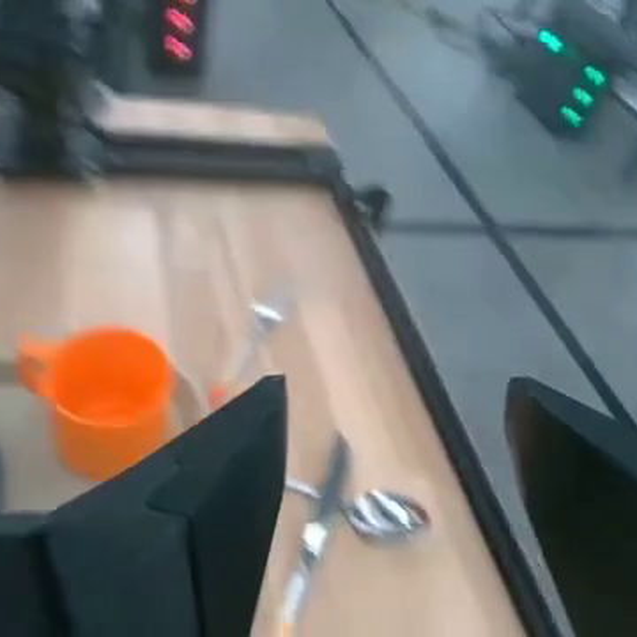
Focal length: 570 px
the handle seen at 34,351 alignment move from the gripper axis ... Left by 23.9 centimeters; down by 11.6 centimeters.
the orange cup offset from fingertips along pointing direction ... 30.3 centimeters.
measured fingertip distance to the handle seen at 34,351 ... 39.5 centimeters.
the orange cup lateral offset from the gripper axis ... Left by 19.5 centimeters.
